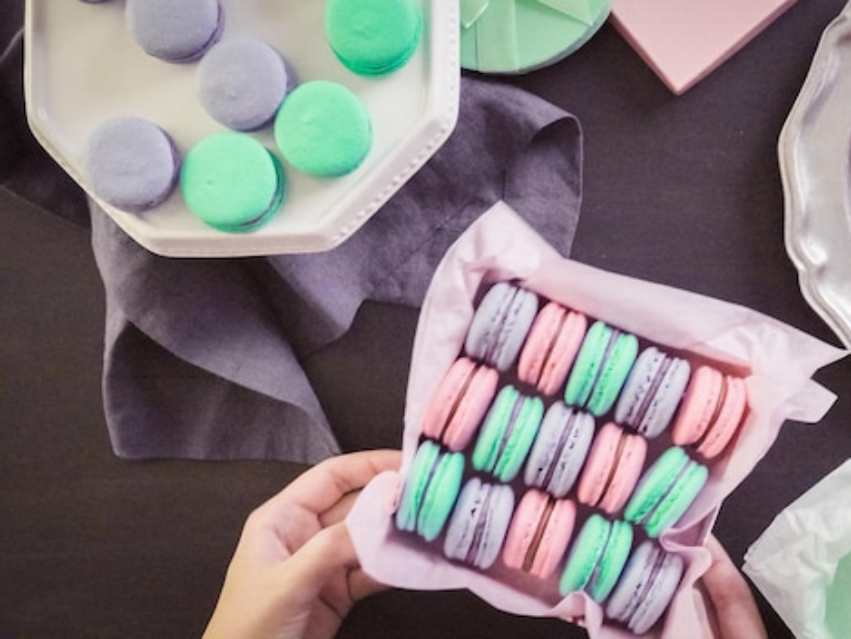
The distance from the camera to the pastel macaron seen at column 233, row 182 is 27.0 in.
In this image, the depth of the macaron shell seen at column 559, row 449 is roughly 28.2 in.
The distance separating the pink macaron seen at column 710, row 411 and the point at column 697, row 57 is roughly 7.2 in.
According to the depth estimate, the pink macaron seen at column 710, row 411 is 28.1 in from the camera.
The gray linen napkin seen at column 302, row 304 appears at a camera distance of 30.5 in.
